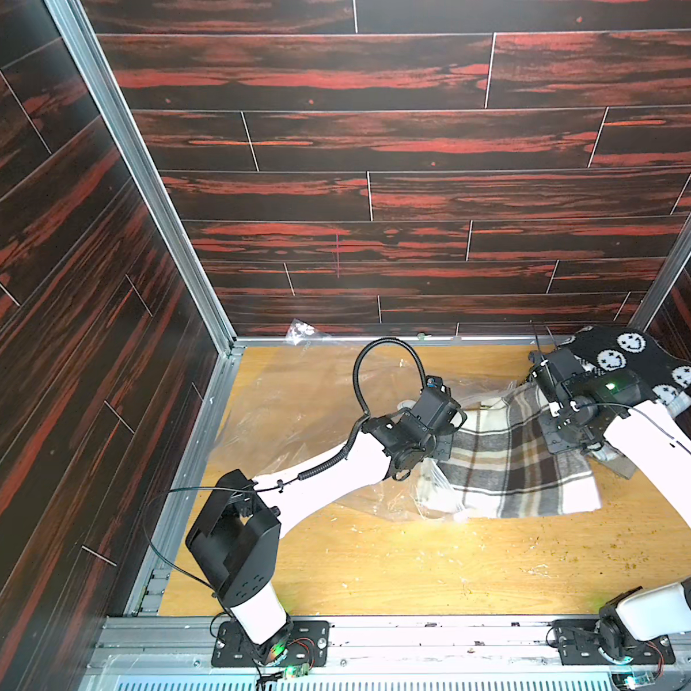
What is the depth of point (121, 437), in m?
0.806
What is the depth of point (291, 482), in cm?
48.9
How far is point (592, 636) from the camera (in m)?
0.752
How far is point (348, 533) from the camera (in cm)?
88.7
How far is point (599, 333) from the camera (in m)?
1.081
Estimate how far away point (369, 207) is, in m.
0.921
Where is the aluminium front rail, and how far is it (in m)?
(363, 655), 0.744 m
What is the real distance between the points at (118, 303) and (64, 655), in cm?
60.8
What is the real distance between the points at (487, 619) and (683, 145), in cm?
99.5
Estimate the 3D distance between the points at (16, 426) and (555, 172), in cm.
103.1
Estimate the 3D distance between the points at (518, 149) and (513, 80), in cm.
11.9
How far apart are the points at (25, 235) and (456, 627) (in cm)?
94.6
